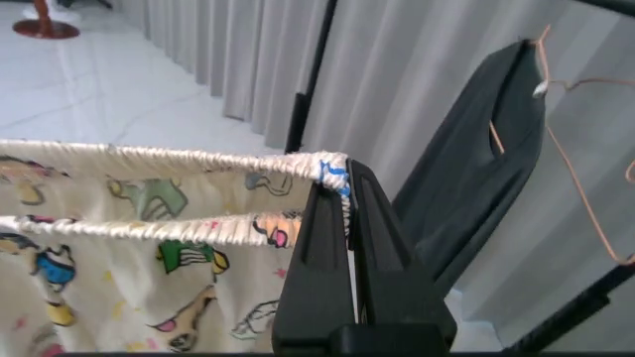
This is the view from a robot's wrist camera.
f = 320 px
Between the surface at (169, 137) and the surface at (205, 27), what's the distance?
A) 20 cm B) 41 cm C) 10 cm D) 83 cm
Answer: D) 83 cm
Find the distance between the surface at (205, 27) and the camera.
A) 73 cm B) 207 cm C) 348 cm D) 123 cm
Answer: B) 207 cm
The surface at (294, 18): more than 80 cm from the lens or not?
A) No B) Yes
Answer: B) Yes
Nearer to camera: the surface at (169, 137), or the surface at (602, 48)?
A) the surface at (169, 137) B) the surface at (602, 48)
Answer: B) the surface at (602, 48)
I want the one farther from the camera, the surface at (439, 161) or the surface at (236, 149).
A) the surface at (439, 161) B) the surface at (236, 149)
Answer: B) the surface at (236, 149)
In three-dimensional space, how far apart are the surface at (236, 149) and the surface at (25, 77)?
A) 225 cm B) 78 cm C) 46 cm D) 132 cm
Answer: D) 132 cm
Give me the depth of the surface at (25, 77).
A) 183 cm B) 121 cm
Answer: A) 183 cm
